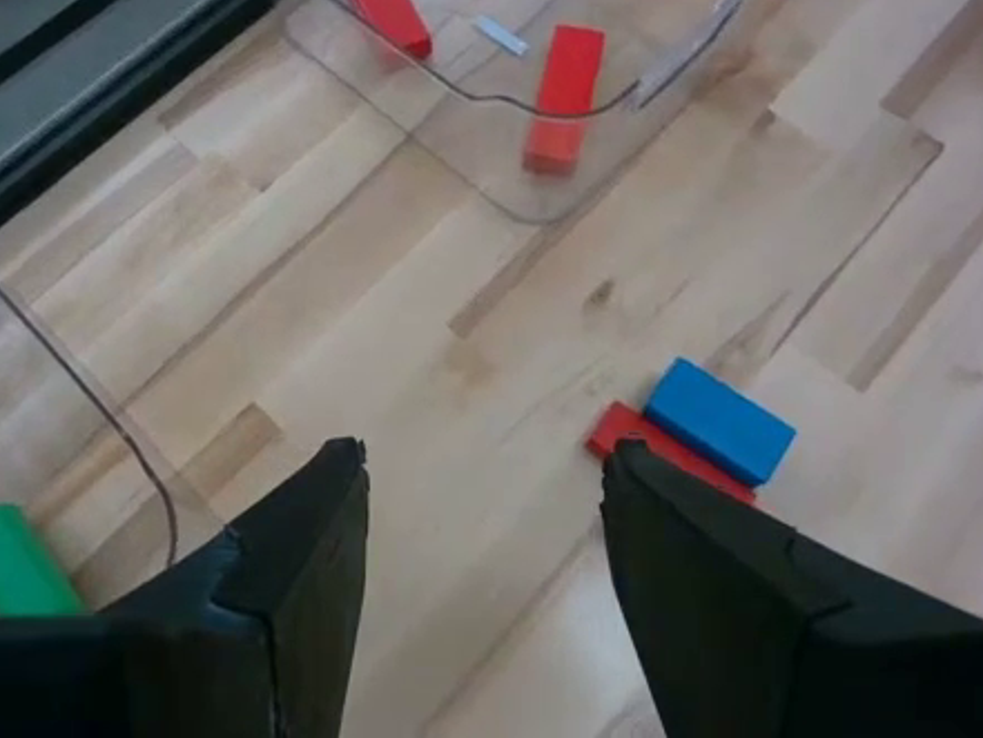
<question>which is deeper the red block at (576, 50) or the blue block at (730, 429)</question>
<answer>the red block</answer>
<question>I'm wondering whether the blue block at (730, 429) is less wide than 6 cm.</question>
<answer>yep</answer>
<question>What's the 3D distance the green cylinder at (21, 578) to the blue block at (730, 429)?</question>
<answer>about 31.4 cm</answer>
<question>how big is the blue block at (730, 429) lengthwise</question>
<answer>about 6.1 cm</answer>
